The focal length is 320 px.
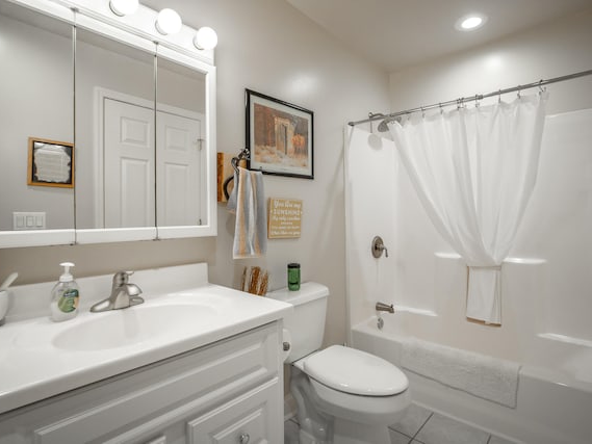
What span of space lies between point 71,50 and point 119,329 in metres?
0.94

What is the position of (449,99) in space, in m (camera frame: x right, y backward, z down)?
(1.21, -2.49, -0.96)

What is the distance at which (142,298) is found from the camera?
46.4 inches

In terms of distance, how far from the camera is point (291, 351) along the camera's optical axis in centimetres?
162

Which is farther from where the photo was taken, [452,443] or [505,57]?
[505,57]

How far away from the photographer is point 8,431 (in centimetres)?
61

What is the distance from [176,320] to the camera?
118 cm

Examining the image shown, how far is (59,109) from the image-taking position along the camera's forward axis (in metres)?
1.05

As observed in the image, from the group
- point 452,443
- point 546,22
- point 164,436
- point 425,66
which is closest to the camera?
point 164,436

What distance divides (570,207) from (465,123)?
34.2 inches

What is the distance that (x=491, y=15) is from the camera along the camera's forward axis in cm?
198

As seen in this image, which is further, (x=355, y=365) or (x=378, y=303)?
(x=378, y=303)

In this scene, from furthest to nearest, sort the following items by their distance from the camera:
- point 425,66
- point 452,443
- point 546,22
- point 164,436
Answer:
point 425,66, point 546,22, point 452,443, point 164,436

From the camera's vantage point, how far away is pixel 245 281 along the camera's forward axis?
1.59 meters

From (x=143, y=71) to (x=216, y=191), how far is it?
0.55 m

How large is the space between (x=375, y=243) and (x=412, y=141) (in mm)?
800

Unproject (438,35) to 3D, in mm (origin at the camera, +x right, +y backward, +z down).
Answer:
(992, -2216, -1295)

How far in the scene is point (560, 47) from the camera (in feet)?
6.74

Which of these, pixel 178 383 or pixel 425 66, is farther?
pixel 425 66

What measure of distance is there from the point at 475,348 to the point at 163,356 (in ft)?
7.23

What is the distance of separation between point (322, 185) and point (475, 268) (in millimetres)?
1123

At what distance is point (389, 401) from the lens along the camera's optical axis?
130cm

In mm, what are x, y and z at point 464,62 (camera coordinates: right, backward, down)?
(1284, -2423, -1211)
